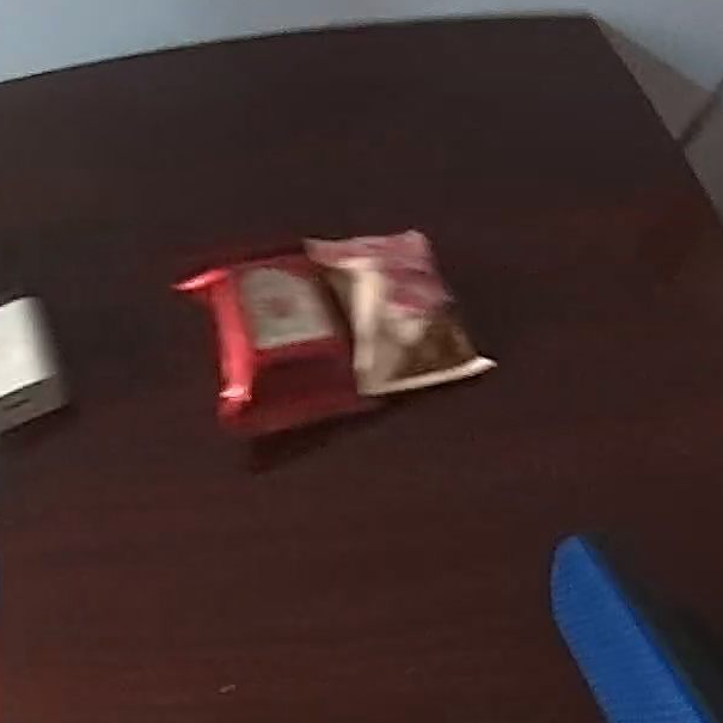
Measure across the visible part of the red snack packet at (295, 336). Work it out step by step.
Real size ~ 5.2 cm
Endpoints: (220, 361), (342, 321)
Size in pixels = sqrt((342 - 220)**2 + (361 - 321)**2) = 128 px
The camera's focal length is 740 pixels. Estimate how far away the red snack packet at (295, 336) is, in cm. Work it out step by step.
Distance from the camera = focal length * real size / size in pixels = 740 * 5.2 / 128 = 30.1 cm
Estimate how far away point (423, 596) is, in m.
0.249
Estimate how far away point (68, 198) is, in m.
0.386
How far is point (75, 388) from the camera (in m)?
0.316
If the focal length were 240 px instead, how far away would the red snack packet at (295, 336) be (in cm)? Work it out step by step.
Distance from the camera = focal length * real size / size in pixels = 240 * 5.2 / 128 = 9.8 cm
